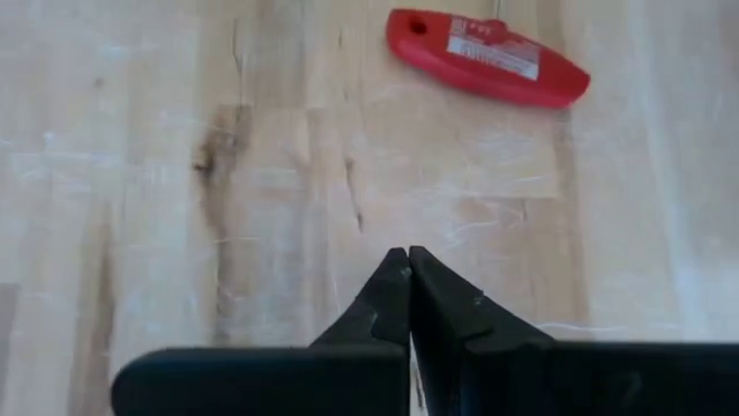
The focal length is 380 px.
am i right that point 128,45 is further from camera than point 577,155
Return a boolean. false
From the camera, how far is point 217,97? 12.6 cm
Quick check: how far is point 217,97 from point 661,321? 18.0 cm
